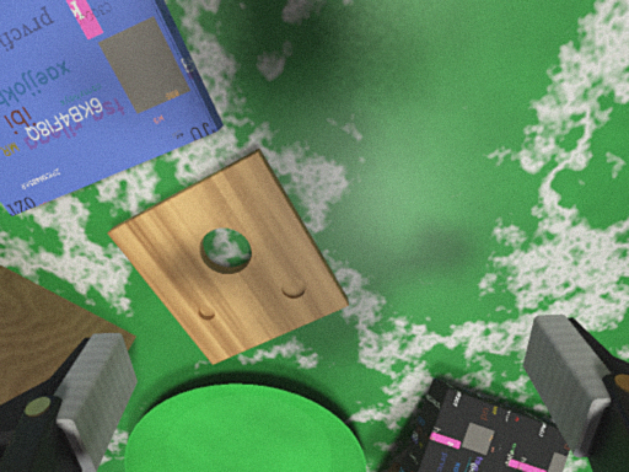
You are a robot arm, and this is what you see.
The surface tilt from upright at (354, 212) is 90°.
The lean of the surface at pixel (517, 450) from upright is 63°.
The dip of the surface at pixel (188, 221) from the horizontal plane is 0°.
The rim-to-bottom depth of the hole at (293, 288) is 0.3 cm.
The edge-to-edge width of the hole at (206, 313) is 1.0 cm.
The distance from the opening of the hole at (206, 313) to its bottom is 0.4 cm.
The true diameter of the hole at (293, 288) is 1.4 cm.
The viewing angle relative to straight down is 25°.
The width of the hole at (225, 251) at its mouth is 2.9 cm.
